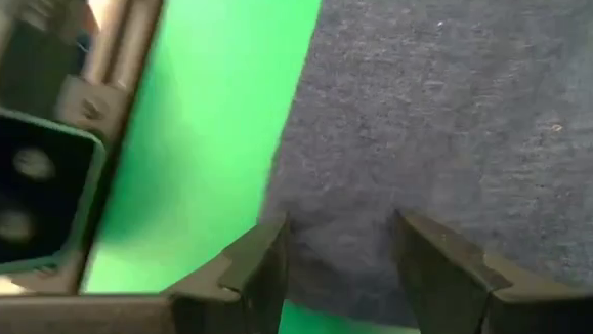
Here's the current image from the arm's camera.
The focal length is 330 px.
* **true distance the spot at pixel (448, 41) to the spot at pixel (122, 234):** 14 centimeters.
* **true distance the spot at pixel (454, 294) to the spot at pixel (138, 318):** 6 centimeters.
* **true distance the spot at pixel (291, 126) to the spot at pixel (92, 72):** 7 centimeters.
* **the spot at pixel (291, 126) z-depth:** 12 centimeters.
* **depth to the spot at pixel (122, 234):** 13 centimeters.
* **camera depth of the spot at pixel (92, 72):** 12 centimeters.
